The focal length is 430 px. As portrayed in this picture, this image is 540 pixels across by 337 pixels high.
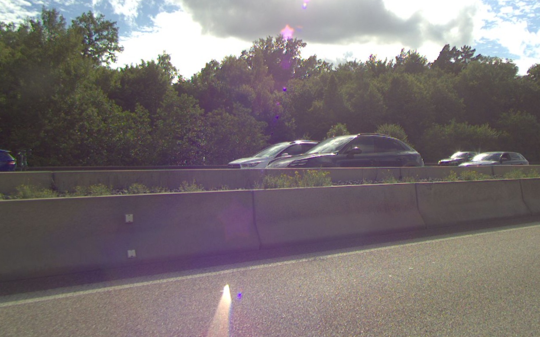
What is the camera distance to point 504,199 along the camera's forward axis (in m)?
9.50

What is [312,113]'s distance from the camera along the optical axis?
5546cm

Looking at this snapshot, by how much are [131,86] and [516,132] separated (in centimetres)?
5169

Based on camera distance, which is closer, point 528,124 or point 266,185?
point 266,185

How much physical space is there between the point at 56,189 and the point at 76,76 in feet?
90.1

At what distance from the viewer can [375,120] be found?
5826cm

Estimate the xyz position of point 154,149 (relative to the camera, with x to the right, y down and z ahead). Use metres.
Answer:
(-9.29, -1.48, 34.29)

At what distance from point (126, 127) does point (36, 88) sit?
6.82 metres

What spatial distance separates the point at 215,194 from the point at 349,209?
2.49 meters

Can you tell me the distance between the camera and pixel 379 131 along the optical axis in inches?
1867

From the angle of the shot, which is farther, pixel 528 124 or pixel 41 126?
pixel 528 124

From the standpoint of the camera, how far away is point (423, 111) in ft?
208

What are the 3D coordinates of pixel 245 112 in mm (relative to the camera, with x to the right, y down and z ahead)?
(-2176, -4736, 37271)

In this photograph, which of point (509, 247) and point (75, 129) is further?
point (75, 129)

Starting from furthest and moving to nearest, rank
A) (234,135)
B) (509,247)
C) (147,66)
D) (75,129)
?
(147,66)
(234,135)
(75,129)
(509,247)

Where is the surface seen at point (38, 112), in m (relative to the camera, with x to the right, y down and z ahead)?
(-15.59, -3.65, 28.49)

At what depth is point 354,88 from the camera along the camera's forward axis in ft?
213

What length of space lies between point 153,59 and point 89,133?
17176 mm

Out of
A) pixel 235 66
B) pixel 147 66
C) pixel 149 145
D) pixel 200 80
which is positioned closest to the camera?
pixel 149 145

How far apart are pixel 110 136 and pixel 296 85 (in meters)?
32.9

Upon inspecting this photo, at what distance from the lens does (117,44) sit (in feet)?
218

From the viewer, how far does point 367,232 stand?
7.05 meters

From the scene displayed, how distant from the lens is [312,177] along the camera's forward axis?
23.6 ft
